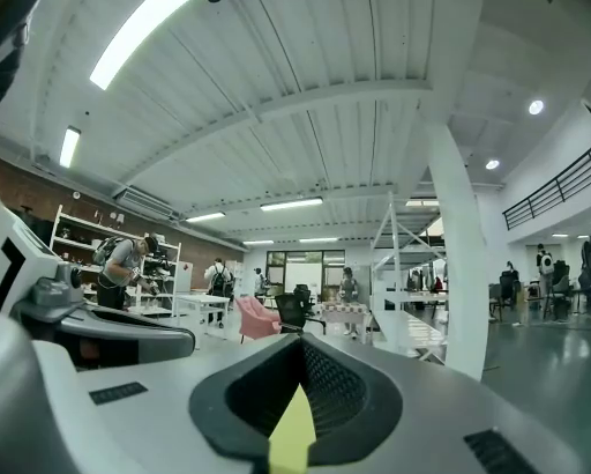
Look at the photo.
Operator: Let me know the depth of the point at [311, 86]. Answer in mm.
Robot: It's roughly 1382 mm from the lens.
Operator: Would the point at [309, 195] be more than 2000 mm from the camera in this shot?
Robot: Yes.
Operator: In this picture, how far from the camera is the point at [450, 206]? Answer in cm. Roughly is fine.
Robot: 109 cm from the camera.
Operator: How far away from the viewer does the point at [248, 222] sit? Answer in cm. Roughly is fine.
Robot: About 512 cm.
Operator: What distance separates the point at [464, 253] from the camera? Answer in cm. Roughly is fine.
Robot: About 95 cm from the camera.
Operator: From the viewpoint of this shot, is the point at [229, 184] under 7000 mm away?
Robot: Yes.
